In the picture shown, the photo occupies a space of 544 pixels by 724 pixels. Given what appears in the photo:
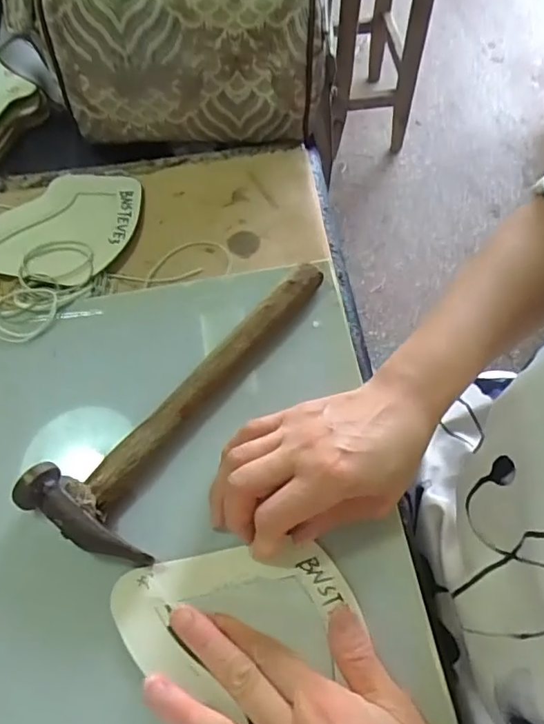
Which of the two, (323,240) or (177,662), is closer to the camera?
(177,662)

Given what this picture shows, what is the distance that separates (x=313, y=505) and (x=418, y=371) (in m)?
0.106

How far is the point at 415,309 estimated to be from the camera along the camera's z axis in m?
1.360

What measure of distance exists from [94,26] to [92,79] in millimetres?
40

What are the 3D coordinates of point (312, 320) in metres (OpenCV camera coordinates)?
(0.030, -0.030, 0.392)

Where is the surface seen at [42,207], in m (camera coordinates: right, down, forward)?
(-0.203, -0.136, 0.480)

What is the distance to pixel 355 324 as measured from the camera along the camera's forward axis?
441 millimetres

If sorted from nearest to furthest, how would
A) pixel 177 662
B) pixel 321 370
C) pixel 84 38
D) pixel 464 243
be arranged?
pixel 177 662 < pixel 321 370 < pixel 84 38 < pixel 464 243

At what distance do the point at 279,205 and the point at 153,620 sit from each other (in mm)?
341

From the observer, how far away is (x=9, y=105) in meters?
0.533

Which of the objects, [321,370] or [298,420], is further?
[321,370]

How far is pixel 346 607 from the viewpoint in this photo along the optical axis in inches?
11.88

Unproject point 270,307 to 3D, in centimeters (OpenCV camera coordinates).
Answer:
(-0.1, -3.9, 38.1)

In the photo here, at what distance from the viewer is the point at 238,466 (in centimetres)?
30.3

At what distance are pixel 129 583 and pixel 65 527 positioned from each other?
0.160ft

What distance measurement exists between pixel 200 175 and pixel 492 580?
0.402 meters

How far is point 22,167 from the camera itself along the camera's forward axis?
0.547 meters

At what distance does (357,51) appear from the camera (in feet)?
6.259

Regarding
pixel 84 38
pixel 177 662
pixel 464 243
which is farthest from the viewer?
pixel 464 243

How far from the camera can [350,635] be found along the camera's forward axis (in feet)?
0.937

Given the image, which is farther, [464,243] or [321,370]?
[464,243]

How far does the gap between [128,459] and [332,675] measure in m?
0.167

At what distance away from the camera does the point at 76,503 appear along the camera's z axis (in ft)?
1.045
